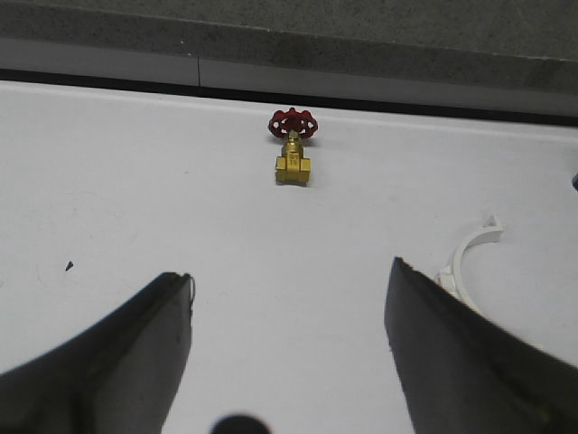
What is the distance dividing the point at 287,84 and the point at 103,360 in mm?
465

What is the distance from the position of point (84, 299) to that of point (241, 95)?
0.286 meters

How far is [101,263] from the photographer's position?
37.5 cm

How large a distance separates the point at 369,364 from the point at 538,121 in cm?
39.6

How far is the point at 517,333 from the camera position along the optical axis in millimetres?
377

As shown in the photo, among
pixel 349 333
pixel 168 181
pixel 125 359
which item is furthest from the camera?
pixel 168 181

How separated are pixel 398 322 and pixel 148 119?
43.0cm

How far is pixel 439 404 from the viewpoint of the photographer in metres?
0.088

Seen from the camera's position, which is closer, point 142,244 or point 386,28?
point 142,244

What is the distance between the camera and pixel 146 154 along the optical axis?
0.456 meters

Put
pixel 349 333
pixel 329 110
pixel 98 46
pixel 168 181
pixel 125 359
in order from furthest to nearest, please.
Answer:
pixel 329 110
pixel 98 46
pixel 168 181
pixel 349 333
pixel 125 359

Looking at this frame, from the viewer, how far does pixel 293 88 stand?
516 millimetres

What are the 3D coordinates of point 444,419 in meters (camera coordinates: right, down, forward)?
(0.030, 0.042, 0.085)

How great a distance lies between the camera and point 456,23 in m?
0.492

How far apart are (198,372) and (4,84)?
390mm

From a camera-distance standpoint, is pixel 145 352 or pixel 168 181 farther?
pixel 168 181

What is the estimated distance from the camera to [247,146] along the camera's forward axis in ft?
1.571

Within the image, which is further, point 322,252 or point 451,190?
point 451,190

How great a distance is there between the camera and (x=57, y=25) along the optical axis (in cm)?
44.5

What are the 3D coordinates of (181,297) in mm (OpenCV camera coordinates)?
(-26, 24, 106)

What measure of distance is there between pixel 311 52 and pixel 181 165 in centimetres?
18.0

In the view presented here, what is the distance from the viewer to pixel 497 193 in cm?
47.5

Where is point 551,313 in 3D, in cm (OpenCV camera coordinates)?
(23.0, 10.2, 39.2)
